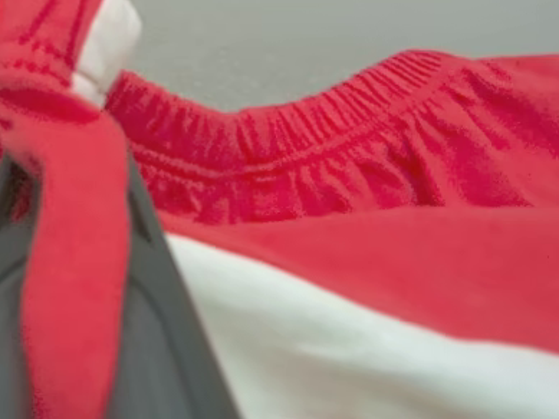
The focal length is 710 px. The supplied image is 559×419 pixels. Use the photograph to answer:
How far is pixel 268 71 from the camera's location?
14.45 inches

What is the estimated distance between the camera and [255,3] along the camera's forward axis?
2.405 ft

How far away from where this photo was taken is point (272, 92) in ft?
1.144

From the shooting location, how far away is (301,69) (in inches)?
14.62
